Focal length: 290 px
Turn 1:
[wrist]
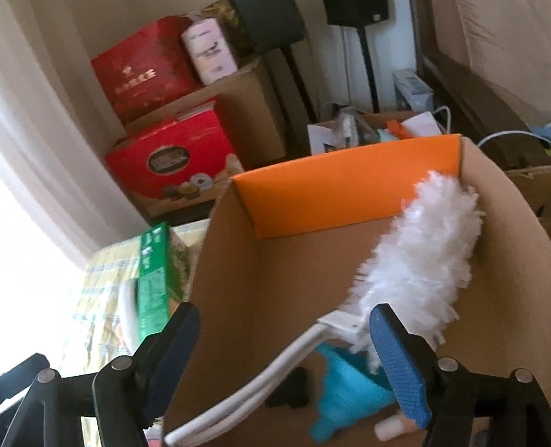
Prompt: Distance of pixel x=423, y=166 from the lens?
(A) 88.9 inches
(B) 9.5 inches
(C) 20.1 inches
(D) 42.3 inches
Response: B

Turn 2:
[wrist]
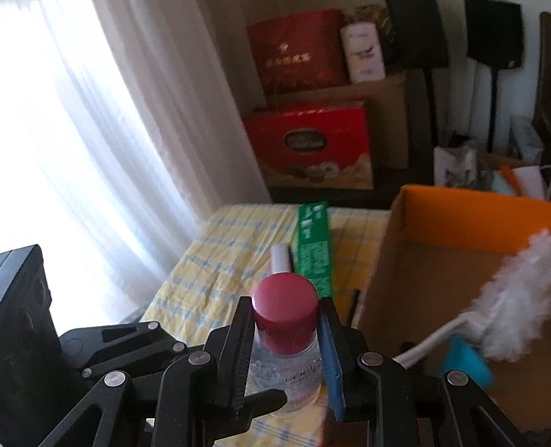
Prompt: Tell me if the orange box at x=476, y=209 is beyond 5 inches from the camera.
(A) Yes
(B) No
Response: A

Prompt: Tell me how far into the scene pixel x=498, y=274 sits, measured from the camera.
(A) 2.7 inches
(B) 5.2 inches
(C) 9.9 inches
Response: C

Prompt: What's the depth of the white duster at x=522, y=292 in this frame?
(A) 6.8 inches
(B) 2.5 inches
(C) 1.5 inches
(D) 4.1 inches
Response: A

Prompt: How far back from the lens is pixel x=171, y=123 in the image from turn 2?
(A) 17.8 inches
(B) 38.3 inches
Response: A

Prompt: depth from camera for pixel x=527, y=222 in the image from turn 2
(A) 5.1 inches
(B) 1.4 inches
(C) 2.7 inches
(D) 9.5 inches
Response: D

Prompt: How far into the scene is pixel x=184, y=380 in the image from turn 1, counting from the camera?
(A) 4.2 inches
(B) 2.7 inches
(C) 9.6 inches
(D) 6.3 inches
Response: D

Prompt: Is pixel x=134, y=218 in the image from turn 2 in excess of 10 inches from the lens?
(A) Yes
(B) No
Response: A

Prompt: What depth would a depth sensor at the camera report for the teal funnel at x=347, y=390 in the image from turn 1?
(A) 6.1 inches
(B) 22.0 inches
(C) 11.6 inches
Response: A

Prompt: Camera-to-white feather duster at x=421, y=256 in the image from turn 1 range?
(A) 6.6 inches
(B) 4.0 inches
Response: A

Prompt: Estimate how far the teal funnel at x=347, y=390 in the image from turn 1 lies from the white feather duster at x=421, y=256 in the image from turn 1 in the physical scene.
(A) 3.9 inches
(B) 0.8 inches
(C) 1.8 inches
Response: A

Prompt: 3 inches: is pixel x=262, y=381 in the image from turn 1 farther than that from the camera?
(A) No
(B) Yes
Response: B

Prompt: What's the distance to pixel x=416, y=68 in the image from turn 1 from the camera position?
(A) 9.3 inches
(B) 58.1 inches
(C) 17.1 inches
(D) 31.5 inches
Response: D

